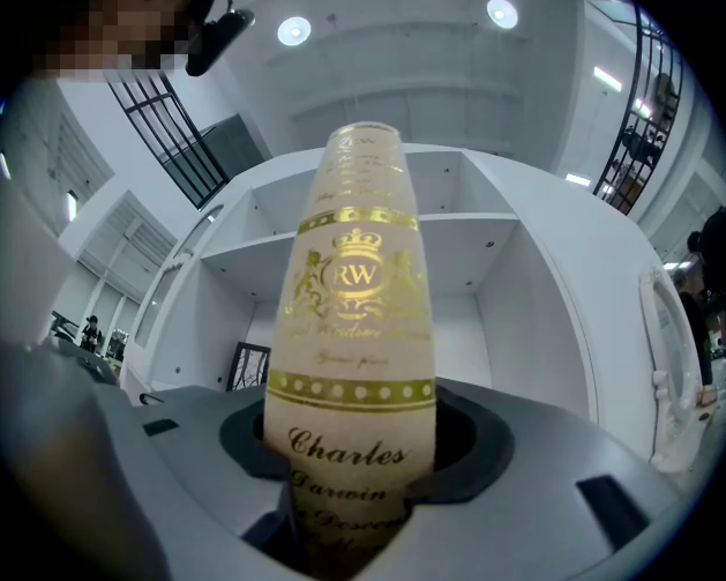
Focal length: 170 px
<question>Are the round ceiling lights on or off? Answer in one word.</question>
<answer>On</answer>
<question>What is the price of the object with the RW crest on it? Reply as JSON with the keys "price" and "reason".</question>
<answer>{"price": null, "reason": "The photo does not show what it costs."}</answer>
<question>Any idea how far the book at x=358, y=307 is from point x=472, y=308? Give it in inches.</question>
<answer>17</answer>
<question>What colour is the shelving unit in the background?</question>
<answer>The shelving unit is white.</answer>
